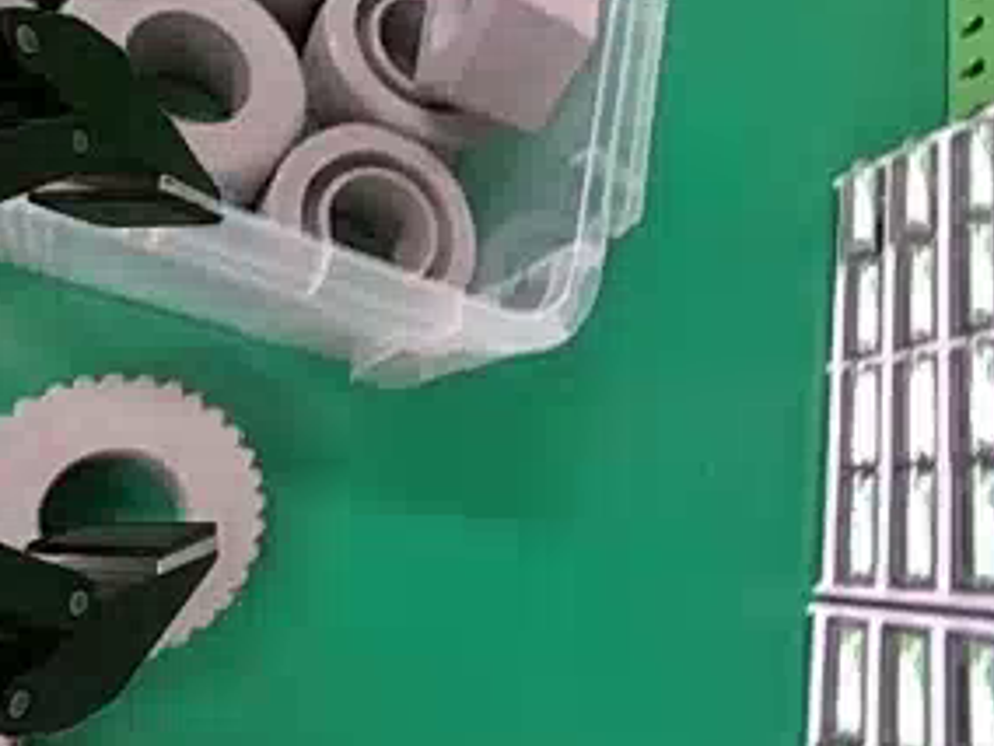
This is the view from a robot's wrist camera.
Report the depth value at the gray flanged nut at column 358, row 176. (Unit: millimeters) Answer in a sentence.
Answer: The gray flanged nut at column 358, row 176 sits about 347 mm away.
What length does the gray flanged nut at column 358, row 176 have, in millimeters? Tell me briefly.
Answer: 89 mm end to end.
